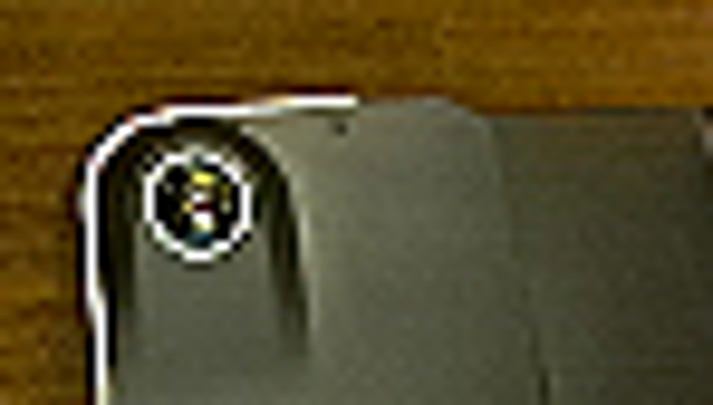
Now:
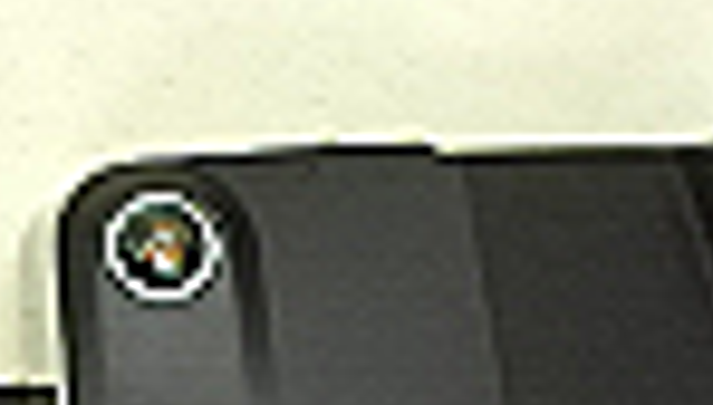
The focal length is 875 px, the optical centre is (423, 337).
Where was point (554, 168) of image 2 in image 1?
[584, 129]
